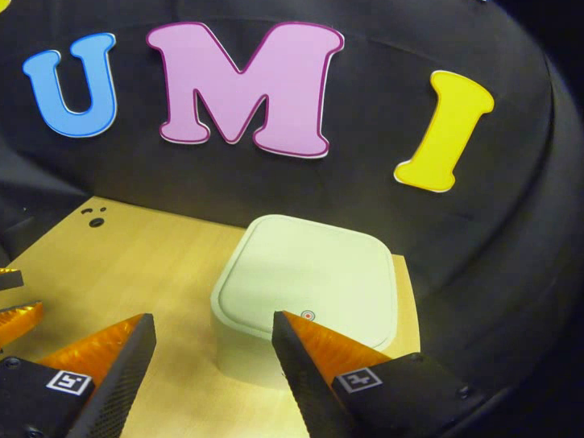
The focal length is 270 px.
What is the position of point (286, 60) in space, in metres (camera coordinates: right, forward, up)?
(0.013, 0.370, 0.298)

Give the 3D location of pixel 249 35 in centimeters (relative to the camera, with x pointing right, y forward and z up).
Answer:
(-4.1, 33.6, 34.9)

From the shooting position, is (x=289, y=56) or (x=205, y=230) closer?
(x=289, y=56)

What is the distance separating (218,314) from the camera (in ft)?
0.72

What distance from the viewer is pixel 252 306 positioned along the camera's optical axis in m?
0.23

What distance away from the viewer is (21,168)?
0.53 meters

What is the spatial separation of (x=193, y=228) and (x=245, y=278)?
0.53m

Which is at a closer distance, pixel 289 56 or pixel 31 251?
pixel 289 56

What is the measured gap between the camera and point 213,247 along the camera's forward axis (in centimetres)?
67.6

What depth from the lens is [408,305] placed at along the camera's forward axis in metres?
0.59

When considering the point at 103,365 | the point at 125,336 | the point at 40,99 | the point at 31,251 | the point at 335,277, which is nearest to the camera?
the point at 103,365

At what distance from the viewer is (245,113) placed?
0.45 metres

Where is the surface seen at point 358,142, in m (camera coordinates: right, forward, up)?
(0.136, 0.478, 0.160)

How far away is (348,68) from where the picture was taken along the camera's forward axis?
0.37 metres

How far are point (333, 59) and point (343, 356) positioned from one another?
452mm

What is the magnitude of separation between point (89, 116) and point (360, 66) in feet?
1.96

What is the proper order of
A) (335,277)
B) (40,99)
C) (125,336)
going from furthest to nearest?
(40,99) → (335,277) → (125,336)

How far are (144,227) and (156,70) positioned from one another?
517 millimetres

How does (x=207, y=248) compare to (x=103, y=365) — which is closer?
(x=103, y=365)

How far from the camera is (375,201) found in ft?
1.92

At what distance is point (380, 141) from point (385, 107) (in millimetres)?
77

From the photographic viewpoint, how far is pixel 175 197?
66.5 cm

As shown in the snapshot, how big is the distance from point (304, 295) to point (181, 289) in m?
0.39
